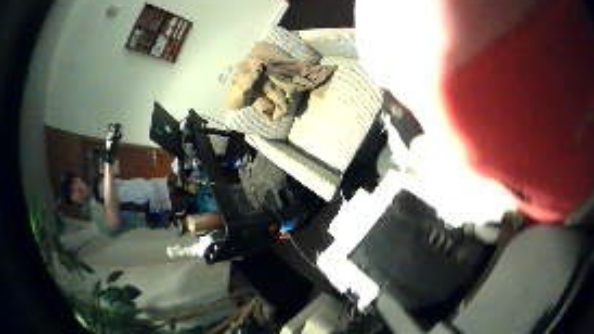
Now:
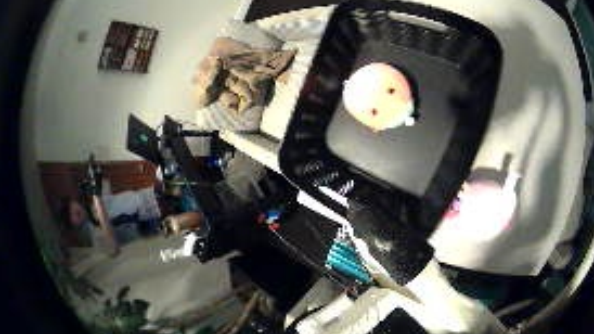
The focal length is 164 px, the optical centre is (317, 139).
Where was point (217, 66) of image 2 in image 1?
[258, 70]
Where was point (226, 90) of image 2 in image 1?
[263, 95]
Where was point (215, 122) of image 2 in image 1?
[245, 125]
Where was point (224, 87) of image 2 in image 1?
[261, 93]
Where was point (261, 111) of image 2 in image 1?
[291, 121]
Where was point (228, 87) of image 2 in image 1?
[265, 93]
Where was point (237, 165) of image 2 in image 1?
[257, 170]
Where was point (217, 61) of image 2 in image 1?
[259, 66]
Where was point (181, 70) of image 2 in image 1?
[210, 66]
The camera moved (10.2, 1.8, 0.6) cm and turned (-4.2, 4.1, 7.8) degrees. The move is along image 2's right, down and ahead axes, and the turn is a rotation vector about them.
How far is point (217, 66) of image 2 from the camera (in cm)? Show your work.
In image 1: (258, 70)
Lens distortion: too large to triangulate
Estimated depth ≈ 65.2 cm
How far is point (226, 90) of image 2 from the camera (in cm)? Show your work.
In image 1: (263, 95)
Lens distortion: too large to triangulate
Estimated depth ≈ 77.0 cm
